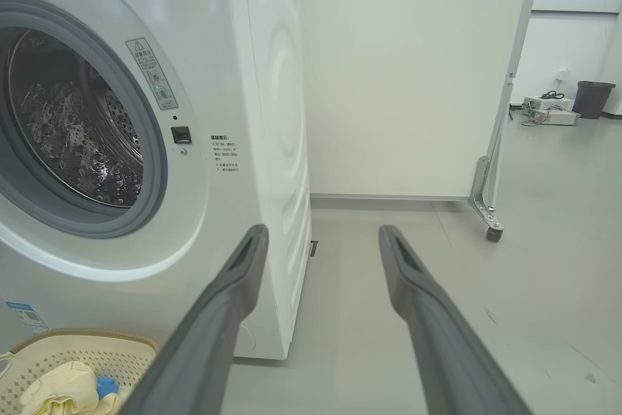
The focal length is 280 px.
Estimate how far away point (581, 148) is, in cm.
173.2
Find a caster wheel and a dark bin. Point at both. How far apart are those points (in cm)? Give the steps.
Caster wheel: at (492, 234), depth ~ 92.4 cm
Dark bin: at (592, 95), depth ~ 222.2 cm
Gap across the image ~ 204.3 cm
Depth gap = 222.2 - 92.4 = 129.8 cm
Distance = sqrt(gap across the image**2 + depth gap**2) = sqrt(204.3**2 + 129.8**2) = 242.0 cm
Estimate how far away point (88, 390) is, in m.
0.459
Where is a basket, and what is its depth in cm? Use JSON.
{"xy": [118, 353], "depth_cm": 51.5}
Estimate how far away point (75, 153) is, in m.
0.574
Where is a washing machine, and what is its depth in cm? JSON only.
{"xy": [65, 125], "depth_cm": 58.2}
